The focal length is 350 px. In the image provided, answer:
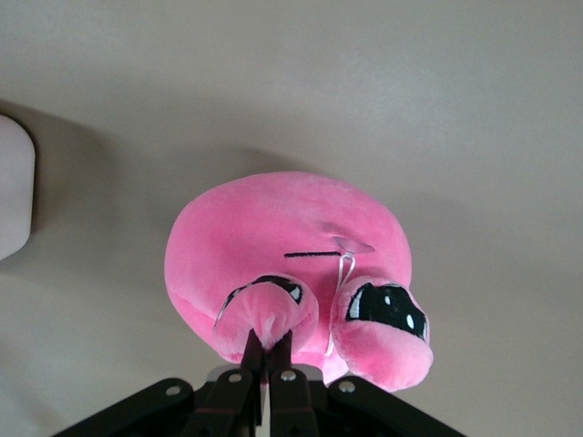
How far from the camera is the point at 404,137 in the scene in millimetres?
432

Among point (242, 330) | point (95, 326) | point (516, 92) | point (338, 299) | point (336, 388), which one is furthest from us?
point (95, 326)

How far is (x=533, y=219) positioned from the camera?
1.479 feet

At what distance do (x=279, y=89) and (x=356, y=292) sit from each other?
31.4 centimetres

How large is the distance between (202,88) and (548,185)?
1.465 feet

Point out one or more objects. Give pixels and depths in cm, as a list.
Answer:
- box (14, 191): 43.2 cm
- toy (274, 236): 22.9 cm

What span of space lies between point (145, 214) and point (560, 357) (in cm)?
63.2

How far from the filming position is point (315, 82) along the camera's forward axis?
42.0 centimetres

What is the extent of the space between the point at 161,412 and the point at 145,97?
0.42m

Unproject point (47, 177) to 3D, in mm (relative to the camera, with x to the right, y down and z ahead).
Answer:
(-339, -59, 482)

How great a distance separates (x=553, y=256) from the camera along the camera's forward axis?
46.4 cm

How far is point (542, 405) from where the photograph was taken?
538 millimetres

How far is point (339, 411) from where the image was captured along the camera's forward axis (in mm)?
105

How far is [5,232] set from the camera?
1.429 ft

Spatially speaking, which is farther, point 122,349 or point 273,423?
point 122,349

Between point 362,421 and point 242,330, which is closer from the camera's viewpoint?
point 362,421

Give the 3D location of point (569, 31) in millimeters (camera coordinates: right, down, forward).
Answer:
(303, -207, 384)

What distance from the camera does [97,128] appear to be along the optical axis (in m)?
0.46
